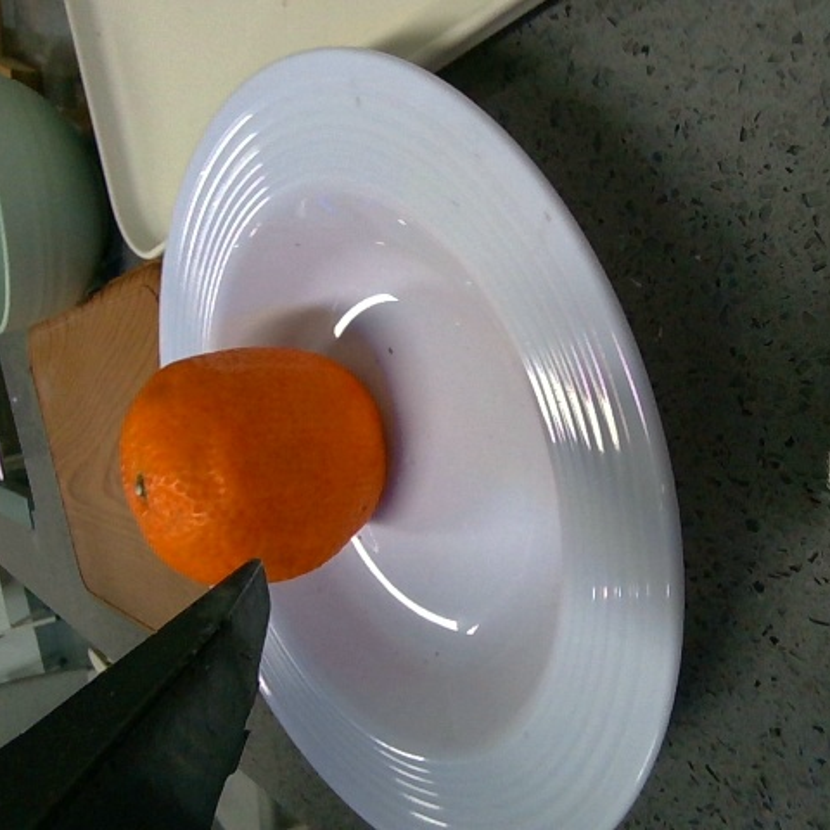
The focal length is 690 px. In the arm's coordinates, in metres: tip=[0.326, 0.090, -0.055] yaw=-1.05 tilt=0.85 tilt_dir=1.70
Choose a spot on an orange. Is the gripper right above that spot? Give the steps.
Orange: pixel (251, 448)
Going straight down, the gripper lands at: (637, 532)
Error right in the image ~ -0.098 m
Error up in the image ~ -0.002 m
Image right, in the arm's axes = (cos(yaw), sin(yaw)) = (cos(-1.05), sin(-1.05)) = (0.498, -0.867)
Image up, in the arm's axes = (-sin(yaw), cos(yaw)) = (0.867, 0.498)
Move = error right * image right + error up * image up = -0.098 * (0.498, -0.867) + (-0.002) * (0.867, 0.498) = (-0.051, 0.084) m
Target = tip + move = (0.326, 0.090) + (-0.051, 0.084) = (0.275, 0.174) m
Distance to move = sqrt((-0.051)**2 + 0.084**2) = 0.098 m
Lined up (within 0.02 m)? 0.098 >= 0.02, so no
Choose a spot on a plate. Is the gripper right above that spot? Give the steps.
Plate: pixel (471, 670)
Going straight down, the gripper lands at: (637, 532)
Error right in the image ~ -0.062 m
Error up in the image ~ -0.066 m
Image right, in the arm's axes = (cos(yaw), sin(yaw)) = (cos(-1.05), sin(-1.05)) = (0.498, -0.867)
Image up, in the arm's axes = (-sin(yaw), cos(yaw)) = (0.867, 0.498)
Move = error right * image right + error up * image up = -0.062 * (0.498, -0.867) + (-0.066) * (0.867, 0.498) = (-0.088, 0.021) m
Target = tip + move = (0.326, 0.090) + (-0.088, 0.021) = (0.238, 0.111) m
Distance to move = sqrt((-0.088)**2 + 0.021**2) = 0.090 m
Lined up (within 0.02 m)? 0.090 >= 0.02, so no
